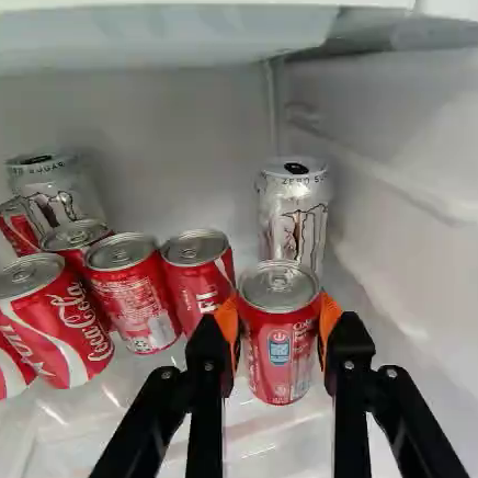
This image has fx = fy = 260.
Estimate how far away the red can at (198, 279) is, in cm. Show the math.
True size: about 5.2 cm
Opposite edges: (169, 289), (233, 269)
Size in the image = sqrt((233 - 169)^2 + (289 - 269)^2) = 67 px
Depth = focal length * true size / size in the image = 260 * 5.2 / 67 = 20.2 cm
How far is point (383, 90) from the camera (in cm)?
16.1
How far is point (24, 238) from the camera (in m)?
0.272
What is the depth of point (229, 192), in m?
0.375
